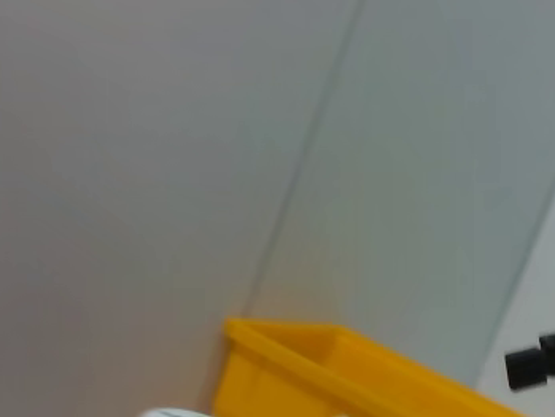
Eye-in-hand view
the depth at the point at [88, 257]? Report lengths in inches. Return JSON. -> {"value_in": 20.8}
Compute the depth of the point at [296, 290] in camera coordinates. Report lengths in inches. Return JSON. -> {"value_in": 26.9}
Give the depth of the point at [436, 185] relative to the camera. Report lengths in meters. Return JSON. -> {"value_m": 0.779}
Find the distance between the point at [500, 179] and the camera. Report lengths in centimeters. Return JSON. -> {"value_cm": 85.9}
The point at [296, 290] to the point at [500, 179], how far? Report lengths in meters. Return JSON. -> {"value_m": 0.269}
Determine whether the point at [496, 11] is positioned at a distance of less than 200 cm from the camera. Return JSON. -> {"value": true}
